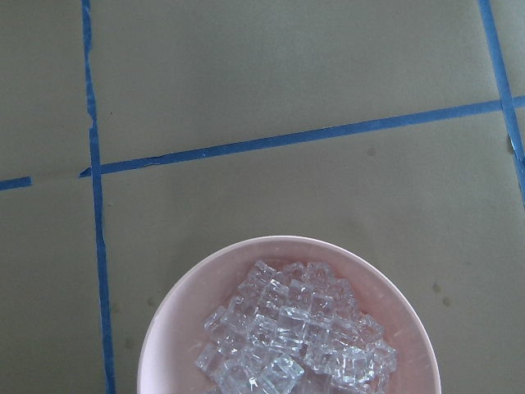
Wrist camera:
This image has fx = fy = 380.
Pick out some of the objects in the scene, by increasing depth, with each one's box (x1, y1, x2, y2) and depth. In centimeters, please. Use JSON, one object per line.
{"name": "clear plastic cube", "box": [259, 354, 304, 394], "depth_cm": 29.6}
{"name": "clear plastic cube", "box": [326, 346, 370, 384], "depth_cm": 29.8}
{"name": "pink bowl", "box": [138, 236, 441, 394], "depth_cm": 29.9}
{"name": "clear plastic cube", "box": [301, 343, 332, 373], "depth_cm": 30.1}
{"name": "clear plastic cube", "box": [304, 320, 331, 345], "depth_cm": 30.3}
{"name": "clear plastic cube", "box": [240, 345, 280, 377], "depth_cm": 30.4}
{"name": "clear plastic cube", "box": [273, 306, 309, 354], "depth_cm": 30.5}
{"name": "clear plastic cube", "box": [328, 316, 360, 352], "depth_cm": 30.5}
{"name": "clear plastic cube", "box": [357, 314, 384, 344], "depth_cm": 30.8}
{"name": "clear plastic cube", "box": [248, 314, 277, 346], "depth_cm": 30.8}
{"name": "clear plastic cube", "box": [310, 291, 334, 319], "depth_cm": 30.9}
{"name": "clear plastic cube", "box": [287, 279, 314, 310], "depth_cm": 30.9}
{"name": "clear plastic cube", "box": [303, 263, 334, 288], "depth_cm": 31.2}
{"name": "clear plastic cube", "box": [258, 300, 280, 320], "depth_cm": 31.4}
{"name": "clear plastic cube", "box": [262, 279, 289, 307], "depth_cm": 31.5}
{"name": "clear plastic cube", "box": [227, 296, 258, 318], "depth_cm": 31.8}
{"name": "clear plastic cube", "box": [248, 259, 276, 282], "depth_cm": 31.8}
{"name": "clear plastic cube", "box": [275, 262, 305, 286], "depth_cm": 31.8}
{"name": "clear plastic cube", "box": [195, 344, 226, 380], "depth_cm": 31.9}

